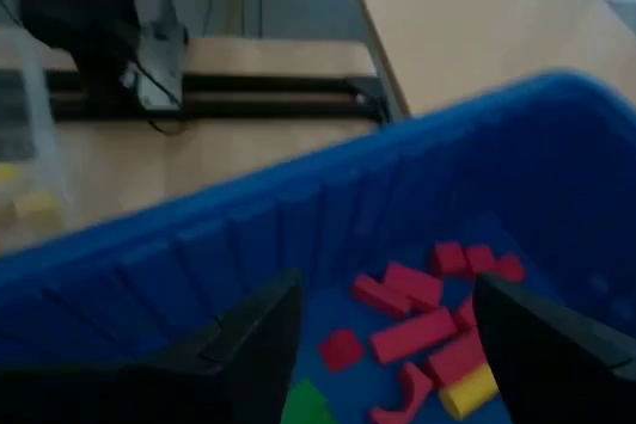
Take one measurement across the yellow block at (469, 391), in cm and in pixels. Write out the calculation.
True size ≈ 2.8 cm
Edges: (461, 379), (478, 406)
Size in pixels = √((478 − 461)² + (406 − 379)²) = 32 px
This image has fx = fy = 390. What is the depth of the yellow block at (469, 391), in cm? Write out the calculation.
Distance from the camera = focal length × true size / size in pixels = 390 × 2.8 / 32 = 34.1 cm
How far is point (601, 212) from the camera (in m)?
0.37
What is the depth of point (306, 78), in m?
0.59
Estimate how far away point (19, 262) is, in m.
0.19
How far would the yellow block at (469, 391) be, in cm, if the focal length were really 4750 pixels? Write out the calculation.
Distance from the camera = focal length × true size / size in pixels = 4750 × 2.8 / 32 = 415.6 cm
